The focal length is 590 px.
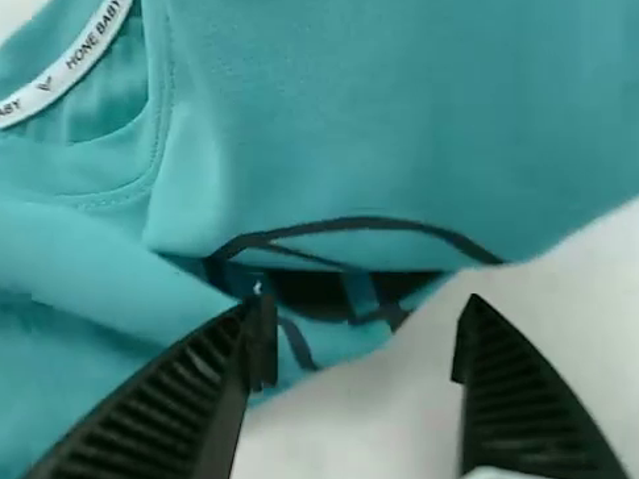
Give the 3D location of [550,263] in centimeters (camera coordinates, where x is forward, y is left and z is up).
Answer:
(18.6, -7.1, -0.7)

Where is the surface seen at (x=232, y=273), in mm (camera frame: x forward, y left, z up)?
(185, 27, -10)

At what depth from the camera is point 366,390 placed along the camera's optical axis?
0.192 m

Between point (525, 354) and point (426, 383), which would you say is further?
point (426, 383)

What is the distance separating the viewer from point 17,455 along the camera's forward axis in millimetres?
201

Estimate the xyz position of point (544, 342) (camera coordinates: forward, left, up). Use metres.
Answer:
(0.187, -0.070, -0.032)

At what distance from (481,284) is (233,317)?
3.70 inches

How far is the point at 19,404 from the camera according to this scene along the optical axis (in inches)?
7.93

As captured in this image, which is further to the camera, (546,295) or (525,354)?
(546,295)

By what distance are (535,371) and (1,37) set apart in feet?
0.674

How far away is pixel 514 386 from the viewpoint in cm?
10.0

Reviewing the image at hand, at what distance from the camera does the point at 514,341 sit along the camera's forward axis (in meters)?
0.112

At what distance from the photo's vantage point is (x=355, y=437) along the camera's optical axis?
0.193 m

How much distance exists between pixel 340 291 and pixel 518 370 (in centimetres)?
8.7

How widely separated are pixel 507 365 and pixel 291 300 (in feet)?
0.294

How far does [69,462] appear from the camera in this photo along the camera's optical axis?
0.267 feet

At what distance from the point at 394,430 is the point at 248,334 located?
0.091 metres

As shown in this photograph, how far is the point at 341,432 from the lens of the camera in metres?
0.193

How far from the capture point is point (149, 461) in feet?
0.278

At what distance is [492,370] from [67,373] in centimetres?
15.1
